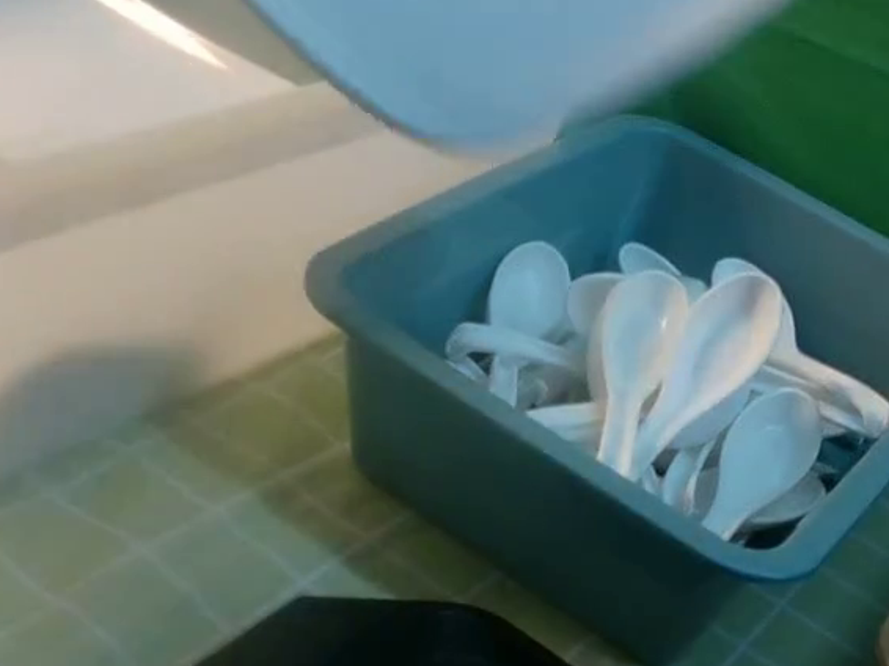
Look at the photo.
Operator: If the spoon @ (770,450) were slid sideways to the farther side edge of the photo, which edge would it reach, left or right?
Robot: left
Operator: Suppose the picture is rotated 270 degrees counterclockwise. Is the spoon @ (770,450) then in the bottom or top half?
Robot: bottom
